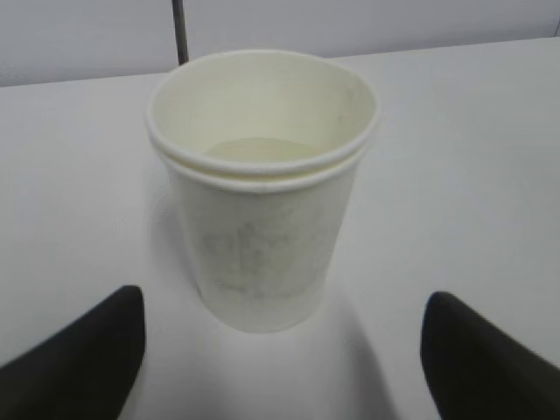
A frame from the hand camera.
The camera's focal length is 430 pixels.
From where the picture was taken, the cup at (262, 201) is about 10.6 centimetres away.
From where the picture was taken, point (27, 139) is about 25.8 centimetres away.
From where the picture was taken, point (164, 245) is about 19.3 centimetres away.
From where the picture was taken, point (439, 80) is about 34.8 centimetres away.
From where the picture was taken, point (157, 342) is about 15.6 centimetres away.
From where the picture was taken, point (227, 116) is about 16.1 centimetres away.
